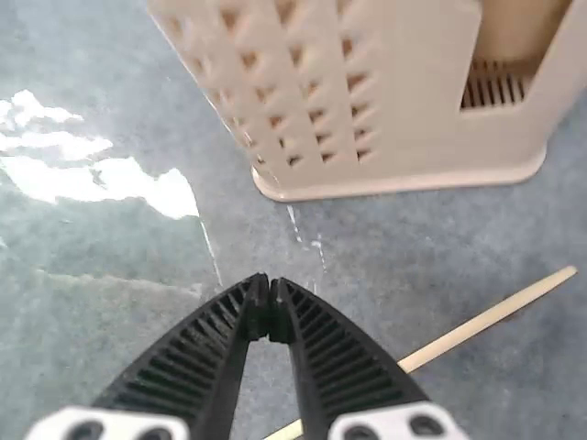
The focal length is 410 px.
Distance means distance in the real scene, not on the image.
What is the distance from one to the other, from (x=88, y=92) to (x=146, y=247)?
0.129 meters

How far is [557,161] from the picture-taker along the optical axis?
0.654 feet

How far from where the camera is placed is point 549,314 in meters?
0.176

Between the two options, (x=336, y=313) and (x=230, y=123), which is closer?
(x=336, y=313)

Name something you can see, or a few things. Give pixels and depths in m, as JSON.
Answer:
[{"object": "chopstick", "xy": [486, 316], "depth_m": 0.180}, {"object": "basket", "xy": [367, 92], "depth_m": 0.140}]

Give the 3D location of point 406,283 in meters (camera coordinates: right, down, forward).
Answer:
(0.048, 0.029, 0.192)

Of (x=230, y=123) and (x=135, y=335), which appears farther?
(x=135, y=335)

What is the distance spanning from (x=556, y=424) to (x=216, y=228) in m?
0.174

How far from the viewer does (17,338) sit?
0.219 meters

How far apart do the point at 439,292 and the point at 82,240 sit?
0.635ft

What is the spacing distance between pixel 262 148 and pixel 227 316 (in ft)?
0.281

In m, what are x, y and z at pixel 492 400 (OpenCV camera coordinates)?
(0.077, 0.073, 0.168)

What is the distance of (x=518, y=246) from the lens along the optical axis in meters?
0.189

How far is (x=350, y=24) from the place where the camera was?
0.374 feet

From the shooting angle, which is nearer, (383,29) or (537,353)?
(383,29)

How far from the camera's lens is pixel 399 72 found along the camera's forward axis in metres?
0.132

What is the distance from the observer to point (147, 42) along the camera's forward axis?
0.939ft

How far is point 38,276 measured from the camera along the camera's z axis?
0.231m
